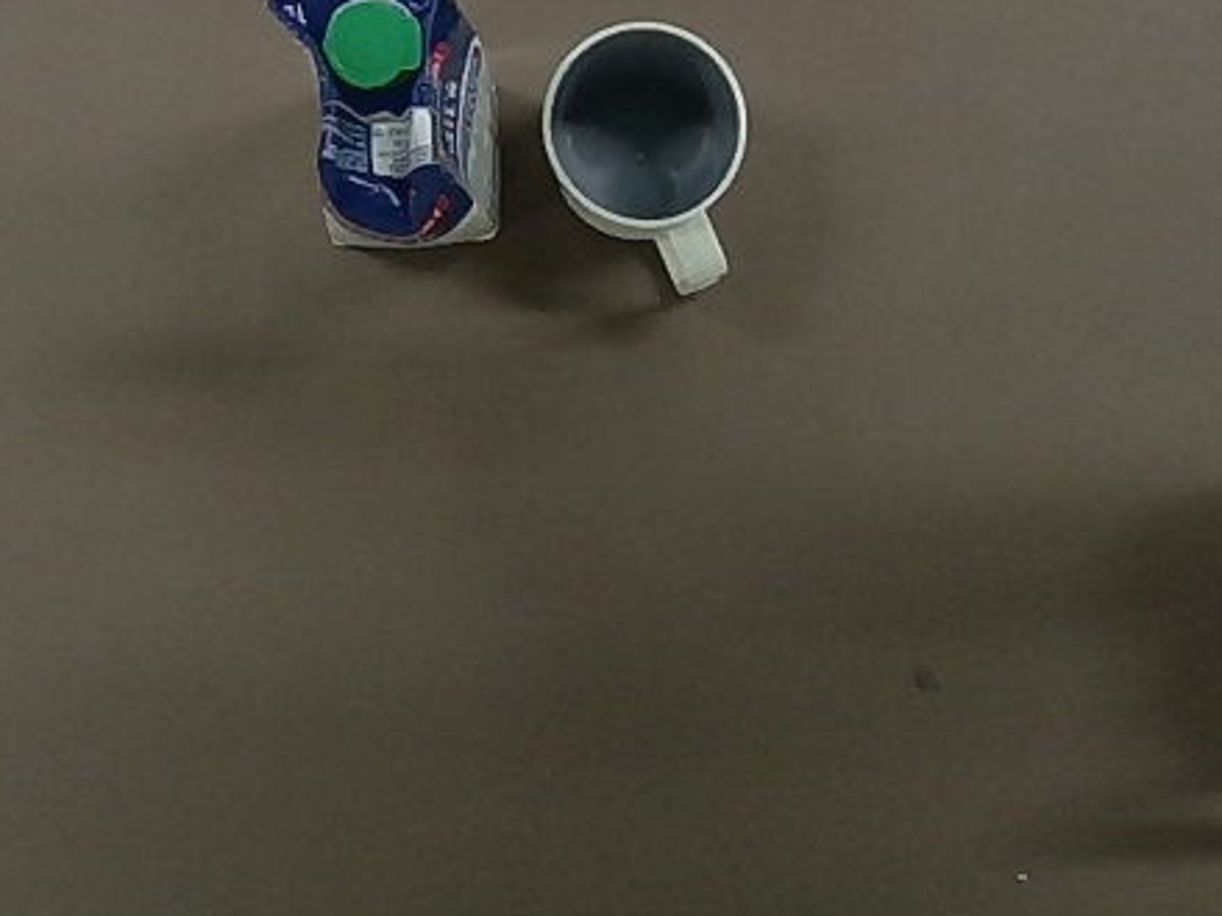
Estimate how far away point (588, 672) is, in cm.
83.8
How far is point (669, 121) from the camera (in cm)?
85.1
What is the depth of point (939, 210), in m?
0.853
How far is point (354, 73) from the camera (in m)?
0.673
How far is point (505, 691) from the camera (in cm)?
83.6
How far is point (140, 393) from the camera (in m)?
0.845
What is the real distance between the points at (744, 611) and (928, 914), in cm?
14.9
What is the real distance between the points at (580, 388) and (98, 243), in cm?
22.5
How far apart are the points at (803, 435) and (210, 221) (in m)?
0.281
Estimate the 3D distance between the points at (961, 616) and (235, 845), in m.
0.332
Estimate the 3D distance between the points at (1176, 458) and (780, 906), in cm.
26.1
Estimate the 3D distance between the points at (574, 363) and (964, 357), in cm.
17.4
